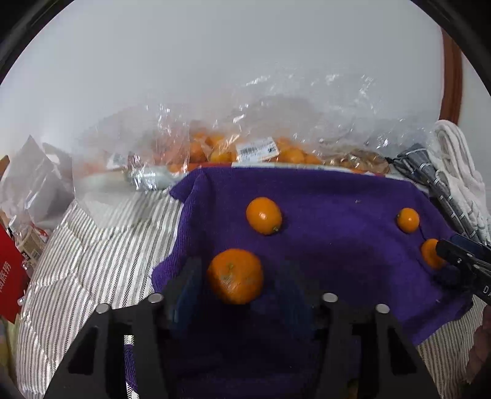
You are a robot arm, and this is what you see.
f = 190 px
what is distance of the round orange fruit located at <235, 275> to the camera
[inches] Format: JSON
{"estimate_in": 4.6}

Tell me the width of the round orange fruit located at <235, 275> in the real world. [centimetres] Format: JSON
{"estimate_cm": 3.7}

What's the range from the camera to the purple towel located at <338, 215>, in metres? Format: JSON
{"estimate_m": 0.200}

